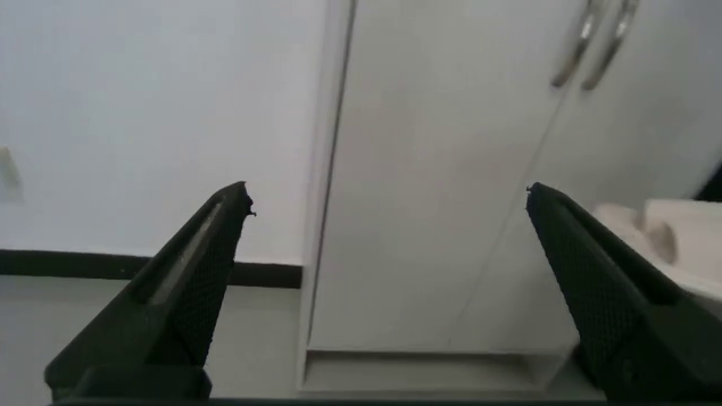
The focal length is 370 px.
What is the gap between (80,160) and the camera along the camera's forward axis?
0.58m

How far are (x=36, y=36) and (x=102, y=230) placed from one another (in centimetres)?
31.5

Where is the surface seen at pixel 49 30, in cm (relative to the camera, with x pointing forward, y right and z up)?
(48.9, -42.1, 23.3)

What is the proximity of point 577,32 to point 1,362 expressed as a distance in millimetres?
924

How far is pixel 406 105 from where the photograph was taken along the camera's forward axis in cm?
36.6

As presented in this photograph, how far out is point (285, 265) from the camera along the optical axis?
752 millimetres

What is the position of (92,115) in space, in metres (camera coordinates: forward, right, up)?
(0.550, -0.409, 0.133)

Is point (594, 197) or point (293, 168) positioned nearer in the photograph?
point (594, 197)

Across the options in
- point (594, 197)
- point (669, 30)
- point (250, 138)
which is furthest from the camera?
point (250, 138)

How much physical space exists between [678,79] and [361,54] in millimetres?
365

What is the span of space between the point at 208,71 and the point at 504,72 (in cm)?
42.2

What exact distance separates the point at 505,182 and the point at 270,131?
0.38 metres

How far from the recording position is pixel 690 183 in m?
0.49

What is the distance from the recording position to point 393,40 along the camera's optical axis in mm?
328

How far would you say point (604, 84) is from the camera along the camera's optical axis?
395 mm

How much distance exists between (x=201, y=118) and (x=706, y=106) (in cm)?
68.4

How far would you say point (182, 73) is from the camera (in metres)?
0.55

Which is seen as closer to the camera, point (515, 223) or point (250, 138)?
point (515, 223)

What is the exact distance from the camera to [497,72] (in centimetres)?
36.4

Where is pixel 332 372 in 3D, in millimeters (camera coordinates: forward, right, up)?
(653, -52, -304)

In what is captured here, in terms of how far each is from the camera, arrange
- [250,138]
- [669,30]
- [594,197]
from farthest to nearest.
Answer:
[250,138] > [594,197] > [669,30]

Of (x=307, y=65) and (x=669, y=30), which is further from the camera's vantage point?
(x=307, y=65)

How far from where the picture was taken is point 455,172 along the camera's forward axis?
1.391 feet
